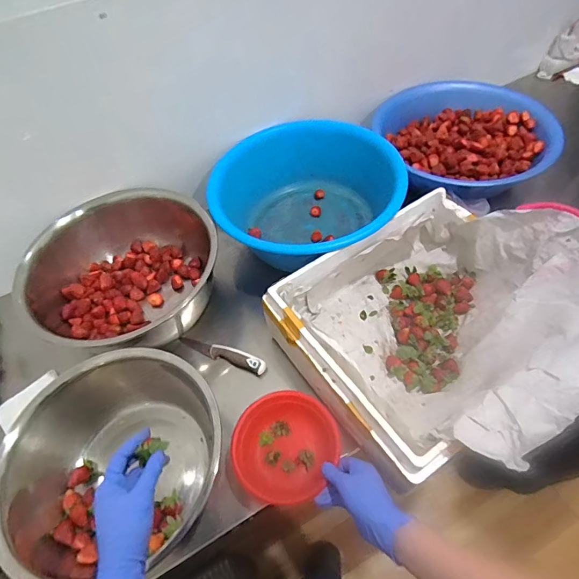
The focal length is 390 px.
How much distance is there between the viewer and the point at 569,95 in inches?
45.55

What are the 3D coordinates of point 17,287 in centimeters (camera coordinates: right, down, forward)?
(-47.1, -0.4, 67.7)

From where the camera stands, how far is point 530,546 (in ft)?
3.58

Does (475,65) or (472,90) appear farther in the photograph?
(475,65)

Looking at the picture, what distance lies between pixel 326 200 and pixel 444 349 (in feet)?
1.45

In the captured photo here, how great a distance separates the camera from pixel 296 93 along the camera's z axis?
4.463 ft

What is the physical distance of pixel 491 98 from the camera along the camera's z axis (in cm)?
94.0

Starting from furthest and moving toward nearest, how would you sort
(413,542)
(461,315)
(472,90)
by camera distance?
(472,90) > (461,315) > (413,542)

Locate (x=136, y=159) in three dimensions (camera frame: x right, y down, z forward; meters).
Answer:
(-0.503, -0.427, 1.281)

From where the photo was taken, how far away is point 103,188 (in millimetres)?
1240

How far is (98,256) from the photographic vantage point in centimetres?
88.2

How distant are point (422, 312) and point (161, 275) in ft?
1.78

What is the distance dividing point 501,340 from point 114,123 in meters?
1.22

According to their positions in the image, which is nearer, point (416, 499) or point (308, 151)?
point (308, 151)

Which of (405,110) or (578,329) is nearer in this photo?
(578,329)

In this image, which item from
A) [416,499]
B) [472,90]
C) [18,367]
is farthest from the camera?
[416,499]

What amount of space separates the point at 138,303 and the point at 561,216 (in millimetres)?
788

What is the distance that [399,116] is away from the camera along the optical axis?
102.3 cm

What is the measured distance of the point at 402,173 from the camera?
77.5 cm

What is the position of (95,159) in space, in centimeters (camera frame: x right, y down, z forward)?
(-59.5, -39.9, 119.6)

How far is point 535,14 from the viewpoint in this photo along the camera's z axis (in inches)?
43.60

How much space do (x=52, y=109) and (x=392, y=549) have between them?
128.9 centimetres

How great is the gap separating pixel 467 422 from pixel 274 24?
1.24m
